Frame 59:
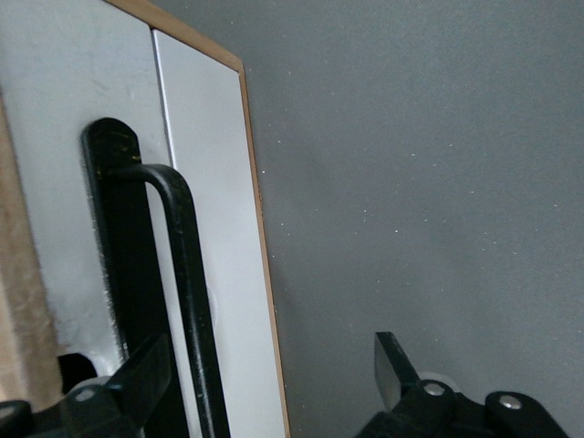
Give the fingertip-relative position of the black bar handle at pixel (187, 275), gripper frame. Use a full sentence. To touch the black bar handle at pixel (187, 275), the robot must shift its gripper 1.3 inches to the left, 1.7 inches up and 0.6 inches back.
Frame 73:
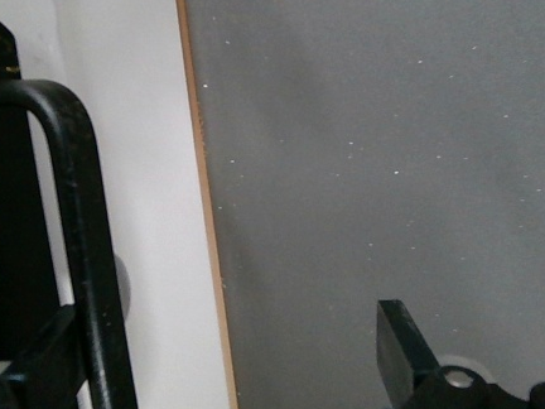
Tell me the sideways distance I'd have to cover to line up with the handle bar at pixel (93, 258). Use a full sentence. Compared with the fingertips, the handle bar at pixel (93, 258) sits off to the side by 1.5 inches to the left.
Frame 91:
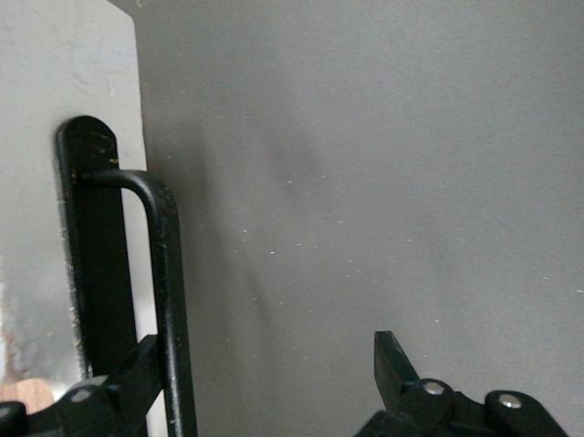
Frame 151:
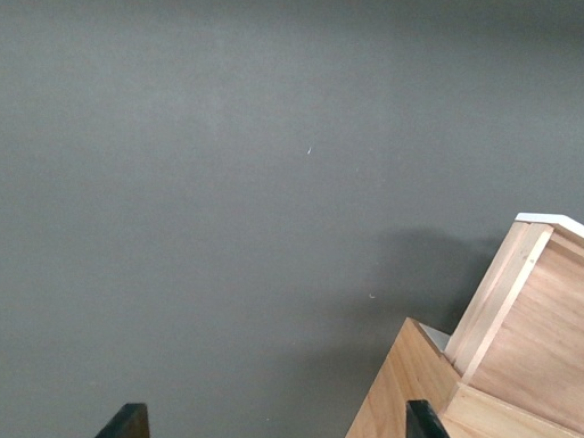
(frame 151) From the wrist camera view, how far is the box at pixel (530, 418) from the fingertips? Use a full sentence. From the fingertips, the distance to the box at pixel (530, 418) comes to 12.6 inches.
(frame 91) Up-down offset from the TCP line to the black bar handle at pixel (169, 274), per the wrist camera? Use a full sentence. The up/down offset of the black bar handle at pixel (169, 274) from the tool axis, in the gripper's frame, is 1.8 inches up.
